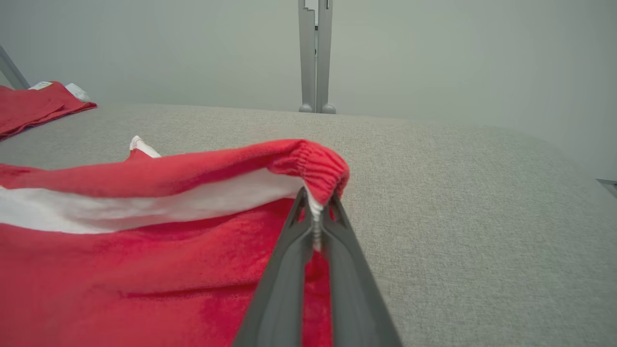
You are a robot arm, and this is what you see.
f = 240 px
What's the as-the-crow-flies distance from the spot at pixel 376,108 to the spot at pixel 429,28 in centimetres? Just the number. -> 21.5
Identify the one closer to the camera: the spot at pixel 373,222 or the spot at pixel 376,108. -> spot at pixel 373,222
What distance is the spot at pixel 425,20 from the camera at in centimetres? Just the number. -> 51.3
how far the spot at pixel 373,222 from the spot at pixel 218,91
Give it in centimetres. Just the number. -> 64.4
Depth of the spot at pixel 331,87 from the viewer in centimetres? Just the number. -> 64.4
